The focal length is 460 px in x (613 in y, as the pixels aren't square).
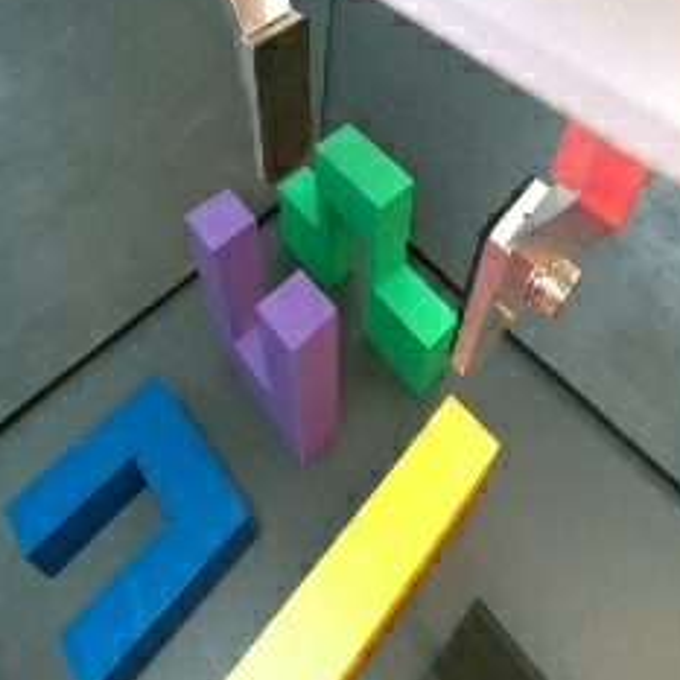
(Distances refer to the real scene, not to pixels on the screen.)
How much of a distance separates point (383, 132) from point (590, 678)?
0.331 metres

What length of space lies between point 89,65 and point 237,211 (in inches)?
6.29

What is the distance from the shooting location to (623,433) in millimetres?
306

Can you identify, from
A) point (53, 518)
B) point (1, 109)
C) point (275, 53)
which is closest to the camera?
point (275, 53)

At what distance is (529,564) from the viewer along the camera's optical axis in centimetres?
27.5

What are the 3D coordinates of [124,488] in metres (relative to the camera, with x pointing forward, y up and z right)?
(0.279, -0.068, -0.132)

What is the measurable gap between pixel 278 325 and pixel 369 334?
0.126m

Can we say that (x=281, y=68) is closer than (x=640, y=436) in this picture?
Yes

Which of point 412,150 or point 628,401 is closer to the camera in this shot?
point 628,401

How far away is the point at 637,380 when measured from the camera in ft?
0.988

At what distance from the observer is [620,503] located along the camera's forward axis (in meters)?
0.293

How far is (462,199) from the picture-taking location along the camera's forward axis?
360 mm

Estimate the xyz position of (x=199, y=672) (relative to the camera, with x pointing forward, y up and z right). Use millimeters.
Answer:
(247, -135, -76)

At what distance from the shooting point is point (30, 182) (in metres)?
0.306

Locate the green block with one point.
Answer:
[372,252]

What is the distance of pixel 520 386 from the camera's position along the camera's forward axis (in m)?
0.331

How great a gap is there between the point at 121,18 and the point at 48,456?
9.46 inches

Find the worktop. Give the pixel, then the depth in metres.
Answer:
(62,223), 0.318 metres

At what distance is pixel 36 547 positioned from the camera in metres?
0.247
